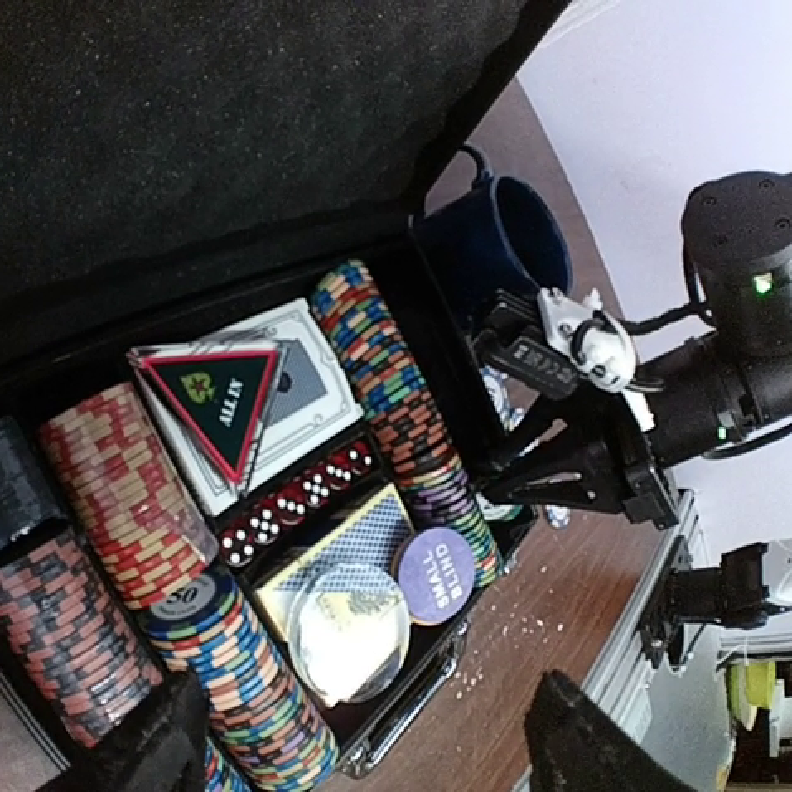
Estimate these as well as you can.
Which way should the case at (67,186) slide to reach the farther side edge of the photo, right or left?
right
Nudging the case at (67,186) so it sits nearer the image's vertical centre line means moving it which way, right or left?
right
